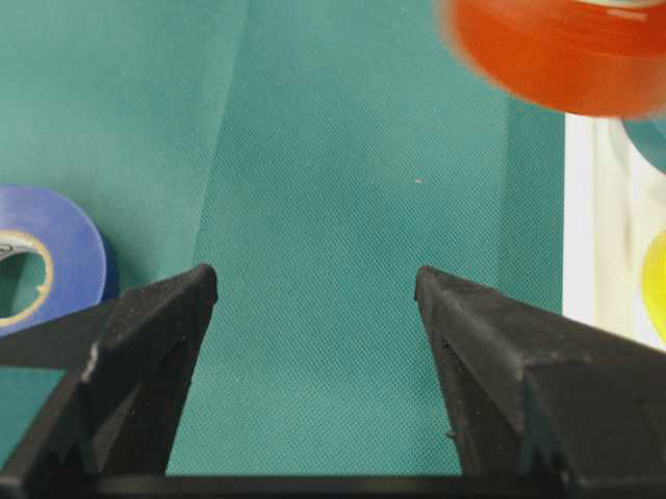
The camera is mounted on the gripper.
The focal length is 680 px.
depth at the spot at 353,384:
0.252 m.
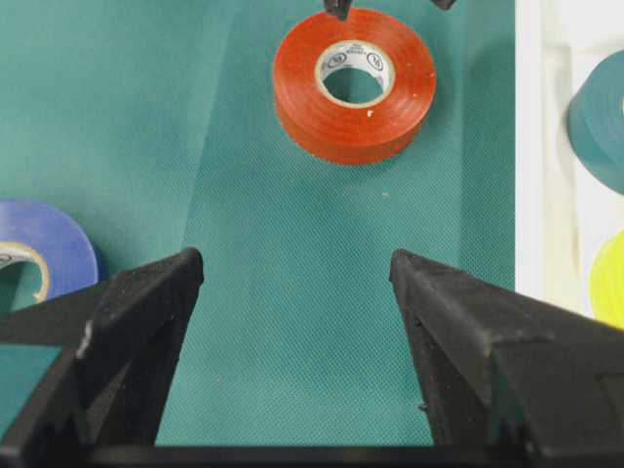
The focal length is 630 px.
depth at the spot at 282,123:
0.290 m.
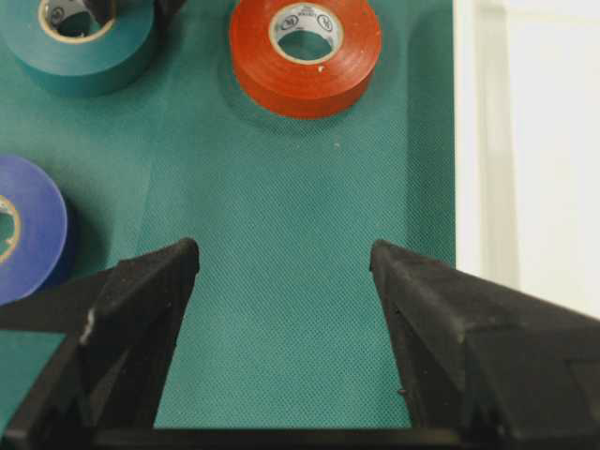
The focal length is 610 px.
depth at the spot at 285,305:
0.267 m.
